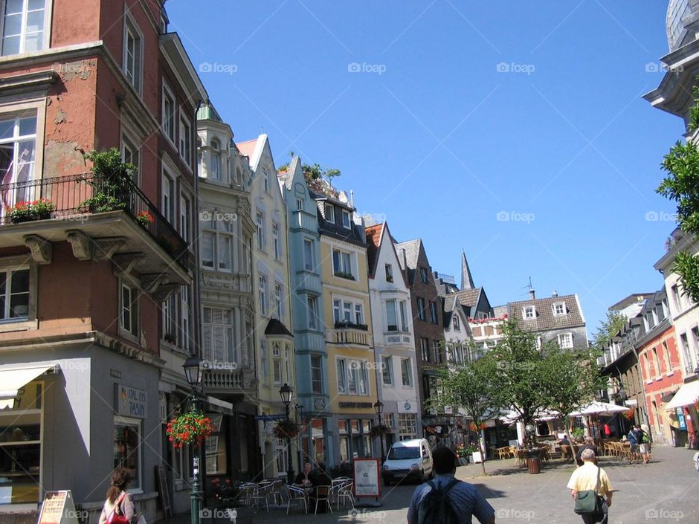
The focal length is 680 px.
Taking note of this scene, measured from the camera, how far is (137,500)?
16.0 metres

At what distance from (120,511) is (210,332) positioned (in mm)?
18051

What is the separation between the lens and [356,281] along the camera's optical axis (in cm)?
4394

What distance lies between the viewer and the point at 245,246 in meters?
29.7

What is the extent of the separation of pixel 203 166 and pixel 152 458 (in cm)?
1404

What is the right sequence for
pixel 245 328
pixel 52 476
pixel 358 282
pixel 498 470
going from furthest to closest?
pixel 358 282 > pixel 498 470 > pixel 245 328 > pixel 52 476

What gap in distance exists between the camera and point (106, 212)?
45.9ft

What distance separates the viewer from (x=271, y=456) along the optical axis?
31.5m

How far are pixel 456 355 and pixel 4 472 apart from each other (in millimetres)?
44428

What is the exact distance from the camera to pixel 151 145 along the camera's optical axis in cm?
1937

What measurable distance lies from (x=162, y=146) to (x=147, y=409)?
786cm

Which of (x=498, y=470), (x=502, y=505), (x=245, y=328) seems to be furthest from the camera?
(x=498, y=470)

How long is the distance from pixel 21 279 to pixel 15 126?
140 inches

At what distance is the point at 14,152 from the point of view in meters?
15.4

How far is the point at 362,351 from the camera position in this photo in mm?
41963

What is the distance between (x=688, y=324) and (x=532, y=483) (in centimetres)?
1632

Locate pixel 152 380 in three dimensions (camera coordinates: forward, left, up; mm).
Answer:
(17849, 5154, -3087)

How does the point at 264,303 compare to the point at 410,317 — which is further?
the point at 410,317

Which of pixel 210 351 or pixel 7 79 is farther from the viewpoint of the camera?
pixel 210 351

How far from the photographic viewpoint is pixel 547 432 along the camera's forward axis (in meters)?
72.0

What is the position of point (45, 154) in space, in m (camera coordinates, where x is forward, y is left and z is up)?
(14.94, 6.63, 2.34)

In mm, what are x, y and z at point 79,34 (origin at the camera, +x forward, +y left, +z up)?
(15749, 6205, 5238)
